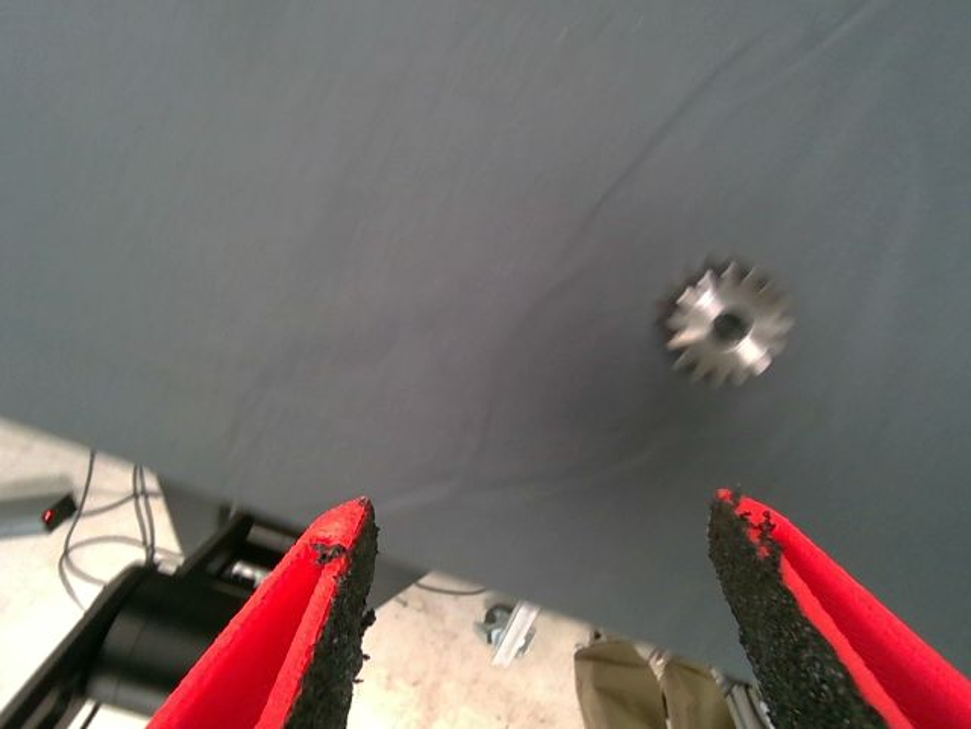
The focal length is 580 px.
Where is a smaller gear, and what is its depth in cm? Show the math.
Position in the image: (730, 322)
Opposite edges: (690, 372), (766, 279)
Size in pixels = √((766 - 690)² + (372 - 279)²) = 120 px
Actual size ≈ 5.4 cm
Distance from the camera = focal length · actual size / size in pixels = 580 · 5.4 / 120 = 26.1 cm
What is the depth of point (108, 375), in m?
0.287
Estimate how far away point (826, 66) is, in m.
0.236
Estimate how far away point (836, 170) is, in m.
0.248
